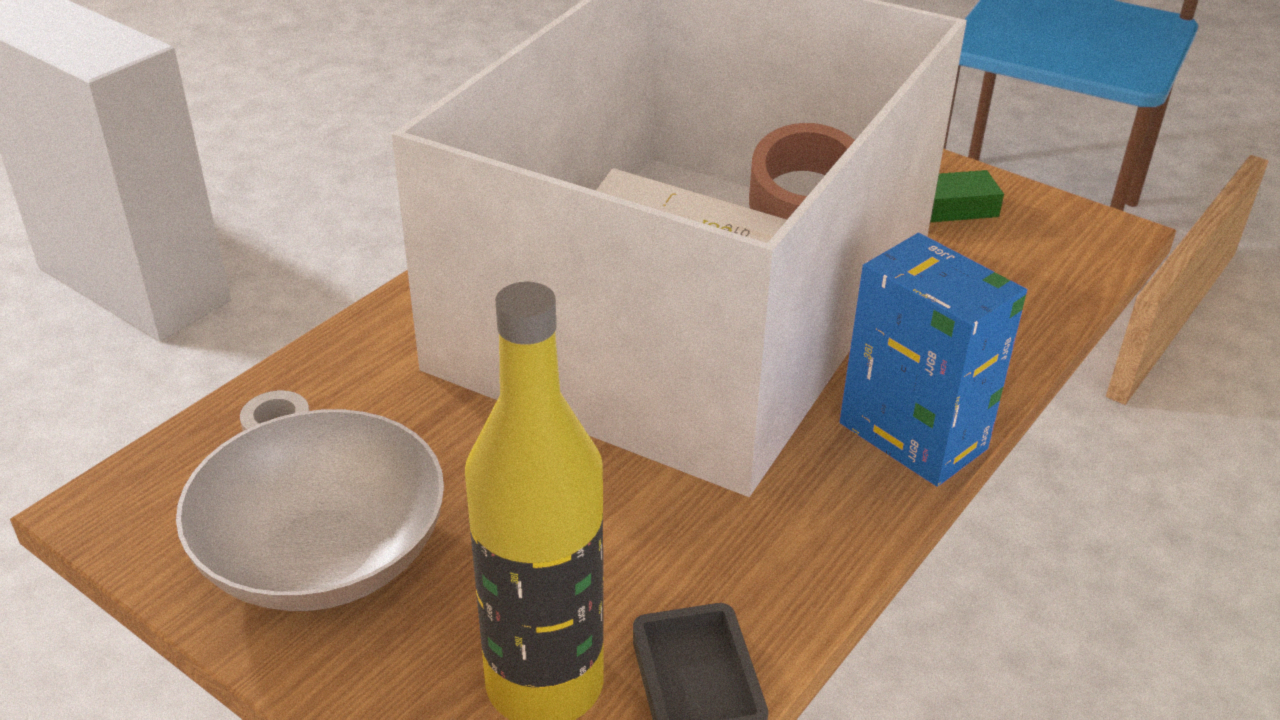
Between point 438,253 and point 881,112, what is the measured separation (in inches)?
13.74

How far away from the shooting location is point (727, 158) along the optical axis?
4.259 ft

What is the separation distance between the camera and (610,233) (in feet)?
2.921

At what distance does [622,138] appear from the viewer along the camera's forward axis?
1.267 metres

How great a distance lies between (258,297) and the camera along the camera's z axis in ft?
8.885

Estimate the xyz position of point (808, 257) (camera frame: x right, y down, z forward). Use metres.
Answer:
(0.117, -0.071, 0.908)

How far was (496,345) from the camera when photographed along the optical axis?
1014 mm

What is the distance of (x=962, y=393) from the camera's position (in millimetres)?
927

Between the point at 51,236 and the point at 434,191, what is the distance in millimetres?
2000

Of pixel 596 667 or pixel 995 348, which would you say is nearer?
pixel 596 667

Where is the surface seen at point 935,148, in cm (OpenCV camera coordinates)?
(26.1, -18.7, 115.5)

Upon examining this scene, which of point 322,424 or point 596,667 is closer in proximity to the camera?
point 596,667

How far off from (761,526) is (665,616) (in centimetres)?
12.3

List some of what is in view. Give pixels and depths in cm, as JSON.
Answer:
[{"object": "bowl", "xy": [311, 509], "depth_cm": 94.6}]

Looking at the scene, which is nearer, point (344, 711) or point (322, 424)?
point (344, 711)

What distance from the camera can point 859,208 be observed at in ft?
3.243

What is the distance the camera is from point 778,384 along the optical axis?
0.942 metres

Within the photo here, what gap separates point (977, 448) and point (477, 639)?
40.6 centimetres
